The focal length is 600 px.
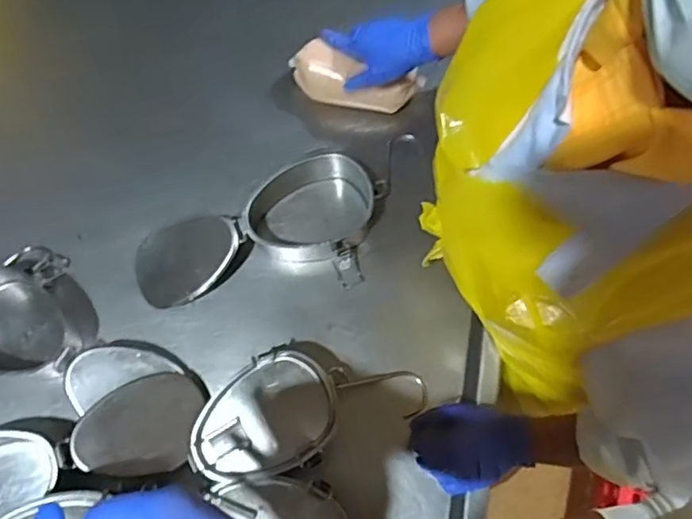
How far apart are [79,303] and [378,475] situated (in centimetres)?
43.9

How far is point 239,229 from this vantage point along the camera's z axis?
75.0 cm

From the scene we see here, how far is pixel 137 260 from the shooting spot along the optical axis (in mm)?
791

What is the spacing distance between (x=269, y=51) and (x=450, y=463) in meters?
1.091

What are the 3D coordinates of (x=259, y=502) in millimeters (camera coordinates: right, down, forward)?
(-91, 254, 631)

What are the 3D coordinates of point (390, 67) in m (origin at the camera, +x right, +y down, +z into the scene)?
(0.055, -0.240, 0.757)

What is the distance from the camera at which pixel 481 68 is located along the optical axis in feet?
1.616

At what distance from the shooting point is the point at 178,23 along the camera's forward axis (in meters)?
1.380

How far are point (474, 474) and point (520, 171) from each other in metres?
0.355

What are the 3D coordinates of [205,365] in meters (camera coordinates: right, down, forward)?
(-0.174, 0.132, 0.752)

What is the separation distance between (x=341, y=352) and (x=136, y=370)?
0.799 feet

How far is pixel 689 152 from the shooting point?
31.4 cm

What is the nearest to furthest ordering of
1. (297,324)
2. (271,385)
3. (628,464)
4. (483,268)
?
(483,268) → (628,464) → (271,385) → (297,324)

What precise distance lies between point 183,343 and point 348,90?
1.284 feet

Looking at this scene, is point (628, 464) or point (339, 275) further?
point (339, 275)

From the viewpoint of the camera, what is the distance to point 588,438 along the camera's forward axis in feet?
1.949

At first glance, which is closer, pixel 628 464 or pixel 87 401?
pixel 628 464

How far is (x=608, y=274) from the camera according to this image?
0.376m

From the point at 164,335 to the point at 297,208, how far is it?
9.45 inches

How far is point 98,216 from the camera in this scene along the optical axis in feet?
2.797

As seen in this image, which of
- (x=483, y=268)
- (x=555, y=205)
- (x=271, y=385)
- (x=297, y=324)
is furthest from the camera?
(x=297, y=324)

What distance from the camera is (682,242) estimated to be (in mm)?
347
